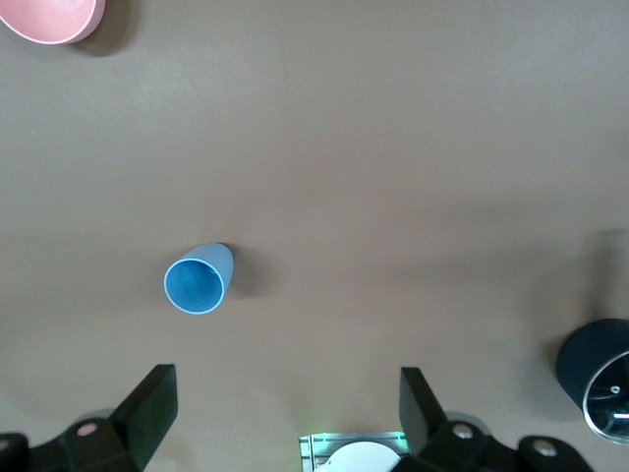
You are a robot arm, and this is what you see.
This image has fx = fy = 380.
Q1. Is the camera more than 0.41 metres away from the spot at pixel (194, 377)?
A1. yes

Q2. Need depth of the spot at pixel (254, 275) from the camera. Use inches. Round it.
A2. 23 inches

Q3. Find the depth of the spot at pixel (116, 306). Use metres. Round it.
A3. 0.61 metres

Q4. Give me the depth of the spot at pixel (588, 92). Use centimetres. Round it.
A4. 50 centimetres

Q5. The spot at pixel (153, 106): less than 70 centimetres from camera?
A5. yes

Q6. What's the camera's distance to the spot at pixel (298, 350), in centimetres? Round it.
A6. 63 centimetres

